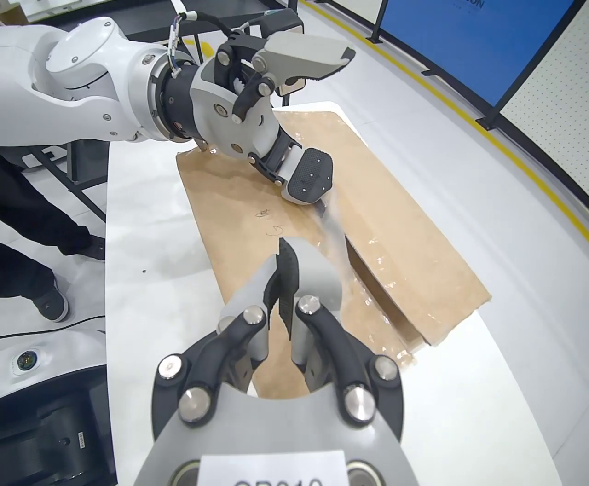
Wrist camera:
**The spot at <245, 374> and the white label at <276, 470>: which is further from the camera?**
The spot at <245, 374> is deeper.

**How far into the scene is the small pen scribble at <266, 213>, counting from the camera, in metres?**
0.231 metres.

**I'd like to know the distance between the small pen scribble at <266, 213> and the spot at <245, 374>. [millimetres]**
It comes to 170 millimetres.

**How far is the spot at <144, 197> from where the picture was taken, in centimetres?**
Roughly 42.9 centimetres from the viewpoint.

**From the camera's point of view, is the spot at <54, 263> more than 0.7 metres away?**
yep

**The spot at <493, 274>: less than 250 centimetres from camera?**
yep

